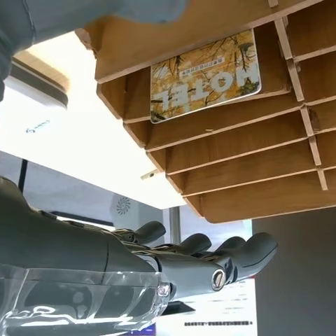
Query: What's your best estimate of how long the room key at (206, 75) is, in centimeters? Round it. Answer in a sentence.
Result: The longest visible dimension of the room key at (206, 75) is 5 cm.
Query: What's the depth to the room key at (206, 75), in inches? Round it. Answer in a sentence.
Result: The z-distance from the camera to the room key at (206, 75) is 5 in.
